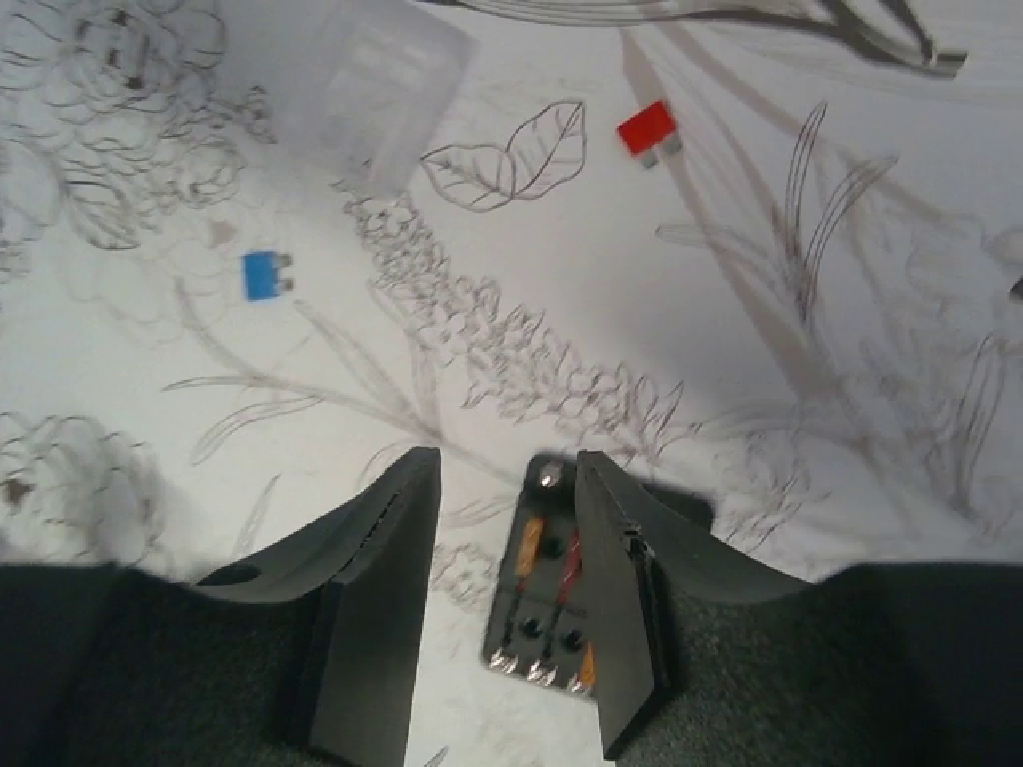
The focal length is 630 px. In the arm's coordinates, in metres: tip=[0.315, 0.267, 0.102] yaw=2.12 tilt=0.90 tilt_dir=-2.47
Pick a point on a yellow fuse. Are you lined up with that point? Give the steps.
Yellow fuse: pixel (534, 528)
Spot straight below the gripper: (540, 436)
Error right in the picture ~ 0.001 m
Error up in the picture ~ -0.029 m
Picture right, in the arm's axes = (cos(yaw), sin(yaw)) = (cos(2.12), sin(2.12)) = (-0.522, 0.853)
Picture up, in the arm's axes = (-sin(yaw), cos(yaw)) = (-0.853, -0.522)
Move = error right * picture right + error up * picture up = 0.001 * (-0.522, 0.853) + (-0.029) * (-0.853, -0.522) = (0.024, 0.016) m
New position = tip + move = (0.315, 0.267) + (0.024, 0.016) = (0.339, 0.283) m
Length of the move = sqrt(0.024**2 + 0.016**2) = 0.029 m
Lined up (within 0.02 m)? 0.029 >= 0.02, so no
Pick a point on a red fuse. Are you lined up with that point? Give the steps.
Red fuse: pixel (651, 128)
Spot straight below the gripper: (540, 436)
Error right in the picture ~ 0.042 m
Error up in the picture ~ 0.114 m
Picture right, in the arm's axes = (cos(yaw), sin(yaw)) = (cos(2.12), sin(2.12)) = (-0.522, 0.853)
Picture up, in the arm's axes = (-sin(yaw), cos(yaw)) = (-0.853, -0.522)
Move = error right * picture right + error up * picture up = 0.042 * (-0.522, 0.853) + 0.114 * (-0.853, -0.522) = (-0.119, -0.024) m
New position = tip + move = (0.315, 0.267) + (-0.119, -0.024) = (0.196, 0.243) m
Length of the move = sqrt((-0.119)**2 + (-0.024)**2) = 0.121 m
Lined up (within 0.02 m)? 0.121 >= 0.02, so no
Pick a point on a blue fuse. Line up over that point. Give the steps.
Blue fuse: pixel (261, 267)
Spot straight below the gripper: (540, 436)
Error right in the picture ~ -0.115 m
Error up in the picture ~ 0.068 m
Picture right, in the arm's axes = (cos(yaw), sin(yaw)) = (cos(2.12), sin(2.12)) = (-0.522, 0.853)
Picture up, in the arm's axes = (-sin(yaw), cos(yaw)) = (-0.853, -0.522)
Move = error right * picture right + error up * picture up = -0.115 * (-0.522, 0.853) + 0.068 * (-0.853, -0.522) = (0.002, -0.134) m
New position = tip + move = (0.315, 0.267) + (0.002, -0.134) = (0.317, 0.133) m
Length of the move = sqrt(0.002**2 + (-0.134)**2) = 0.134 m
Lined up before the move (within 0.02 m)? 0.134 >= 0.02, so no
